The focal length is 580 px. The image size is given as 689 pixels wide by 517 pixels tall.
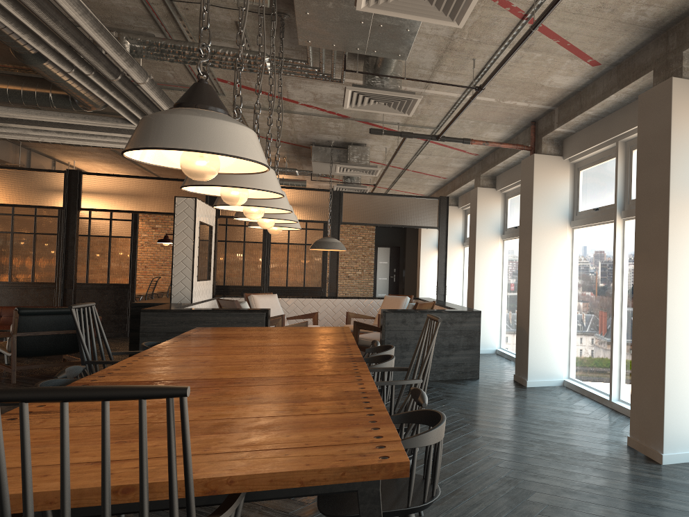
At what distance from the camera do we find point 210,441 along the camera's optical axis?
176 cm

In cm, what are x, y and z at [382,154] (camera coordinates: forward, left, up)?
(933, -58, 162)

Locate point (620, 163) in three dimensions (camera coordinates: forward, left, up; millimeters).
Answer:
(5132, -2591, 935)

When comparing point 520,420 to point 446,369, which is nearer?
point 520,420

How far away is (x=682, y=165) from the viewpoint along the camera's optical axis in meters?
3.51

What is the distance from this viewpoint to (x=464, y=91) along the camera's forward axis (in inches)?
226

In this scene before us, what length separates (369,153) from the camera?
864 centimetres

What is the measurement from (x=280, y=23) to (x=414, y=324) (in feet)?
11.6

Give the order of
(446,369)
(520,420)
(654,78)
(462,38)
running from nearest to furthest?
(654,78) < (462,38) < (520,420) < (446,369)

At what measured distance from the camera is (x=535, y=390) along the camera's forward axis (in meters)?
6.03

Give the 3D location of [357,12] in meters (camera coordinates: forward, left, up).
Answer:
(3.75, -0.08, 1.52)

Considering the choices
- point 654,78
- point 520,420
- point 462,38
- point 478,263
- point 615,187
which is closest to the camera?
point 654,78

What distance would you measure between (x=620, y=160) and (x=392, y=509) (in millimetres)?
4367

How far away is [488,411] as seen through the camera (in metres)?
5.19

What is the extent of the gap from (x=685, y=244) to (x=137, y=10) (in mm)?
4266

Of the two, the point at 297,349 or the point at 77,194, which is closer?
the point at 297,349

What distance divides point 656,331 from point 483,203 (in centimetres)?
568

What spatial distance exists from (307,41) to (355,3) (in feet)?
3.49

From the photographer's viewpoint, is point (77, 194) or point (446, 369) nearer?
point (446, 369)

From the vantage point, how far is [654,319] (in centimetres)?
364

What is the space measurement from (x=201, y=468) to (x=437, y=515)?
187 cm

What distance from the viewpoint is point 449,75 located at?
5340 mm

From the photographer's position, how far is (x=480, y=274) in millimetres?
9077
